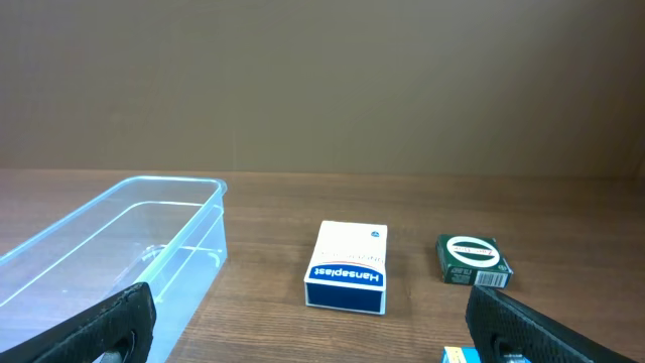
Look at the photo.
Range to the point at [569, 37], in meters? 0.498 m
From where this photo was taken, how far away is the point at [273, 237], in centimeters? 44.9 cm
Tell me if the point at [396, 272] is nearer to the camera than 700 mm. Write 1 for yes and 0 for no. 1
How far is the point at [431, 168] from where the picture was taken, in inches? 24.3 in
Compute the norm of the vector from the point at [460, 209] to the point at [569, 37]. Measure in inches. 12.3 in
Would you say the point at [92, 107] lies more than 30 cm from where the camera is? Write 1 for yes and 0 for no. 1
